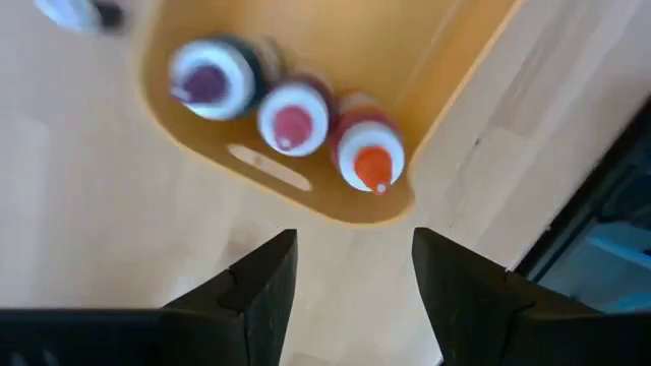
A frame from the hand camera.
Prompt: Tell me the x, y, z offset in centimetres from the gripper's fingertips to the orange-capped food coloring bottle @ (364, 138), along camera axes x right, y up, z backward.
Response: (0.5, 3.9, -2.6)

